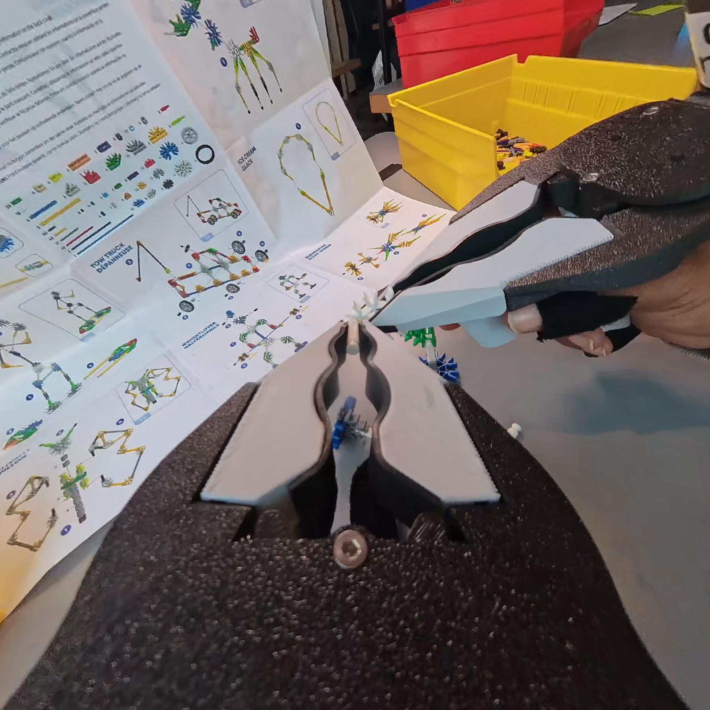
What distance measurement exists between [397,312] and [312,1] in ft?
1.481

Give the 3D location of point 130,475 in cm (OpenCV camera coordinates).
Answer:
(-17.9, 9.5, 24.0)

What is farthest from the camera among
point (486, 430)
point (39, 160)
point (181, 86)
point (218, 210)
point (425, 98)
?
point (425, 98)

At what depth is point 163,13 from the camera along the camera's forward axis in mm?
261

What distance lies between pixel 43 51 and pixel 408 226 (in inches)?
13.94

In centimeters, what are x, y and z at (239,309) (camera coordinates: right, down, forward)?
(-13.7, -5.4, 35.8)

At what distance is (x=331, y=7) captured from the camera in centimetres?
313.6

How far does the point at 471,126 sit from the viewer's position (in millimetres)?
513

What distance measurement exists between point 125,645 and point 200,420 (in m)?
0.246

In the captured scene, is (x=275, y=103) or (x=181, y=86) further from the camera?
(x=275, y=103)

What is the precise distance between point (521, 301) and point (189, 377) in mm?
296

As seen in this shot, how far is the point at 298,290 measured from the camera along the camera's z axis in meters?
0.362

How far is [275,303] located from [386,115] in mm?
599

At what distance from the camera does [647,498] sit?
0.170 m

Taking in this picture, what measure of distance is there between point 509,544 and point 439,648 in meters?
0.023

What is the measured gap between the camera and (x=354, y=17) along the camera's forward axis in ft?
8.485

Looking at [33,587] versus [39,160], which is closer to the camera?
[33,587]

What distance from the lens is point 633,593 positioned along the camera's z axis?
14.7 centimetres

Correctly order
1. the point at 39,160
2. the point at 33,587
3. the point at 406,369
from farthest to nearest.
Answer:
1. the point at 39,160
2. the point at 33,587
3. the point at 406,369

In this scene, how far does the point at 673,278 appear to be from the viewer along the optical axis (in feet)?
0.407

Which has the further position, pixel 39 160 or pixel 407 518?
pixel 39 160

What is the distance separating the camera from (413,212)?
0.427 meters

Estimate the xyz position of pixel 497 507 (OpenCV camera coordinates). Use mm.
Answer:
(29, 32, 63)
